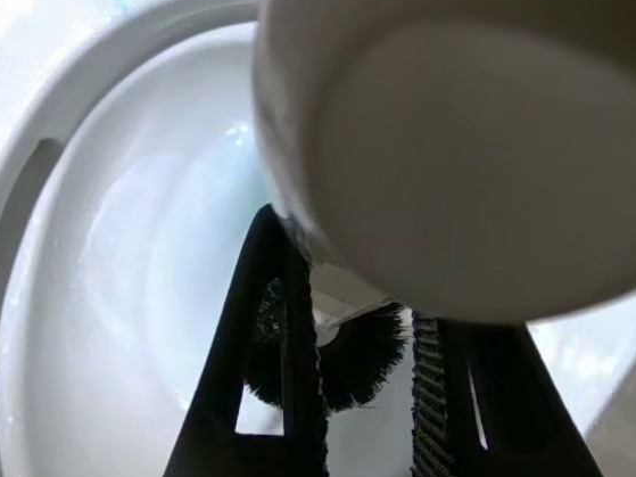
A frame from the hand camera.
How far is the spot at pixel (x=99, y=385) located from the spot at pixel (x=224, y=124) in inches? Answer in JSON.
Answer: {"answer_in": 7.8}
Are the camera and the spot at pixel (x=99, y=385) separated by more than 30 in? Answer in JSON.
Answer: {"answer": false}
Report the depth value at the spot at pixel (x=224, y=124). Measure in inches. Answer in JSON.
Answer: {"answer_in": 20.0}
If you stretched a string from the spot at pixel (x=21, y=89) straight to the spot at pixel (x=60, y=304), how long would it be in inches? Answer in JSON.
Answer: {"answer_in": 6.2}
Looking at this photo, what's the depth of the spot at pixel (x=21, y=89) in inches? Answer in JSON.
Answer: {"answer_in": 15.1}
How far is the spot at pixel (x=154, y=5) located from the spot at pixel (x=23, y=381) in inches? Answer in JSON.
Answer: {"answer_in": 9.6}
